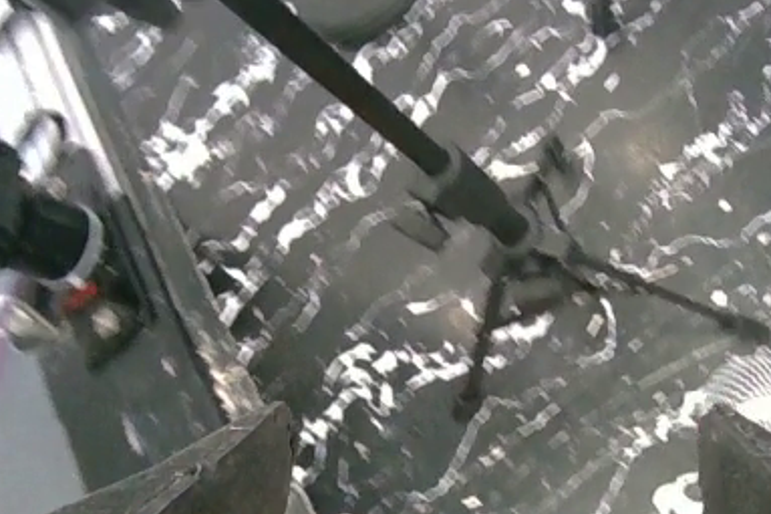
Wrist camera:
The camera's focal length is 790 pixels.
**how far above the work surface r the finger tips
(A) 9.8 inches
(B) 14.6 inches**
(A)

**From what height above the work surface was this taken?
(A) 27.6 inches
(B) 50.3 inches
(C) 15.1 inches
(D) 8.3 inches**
(C)

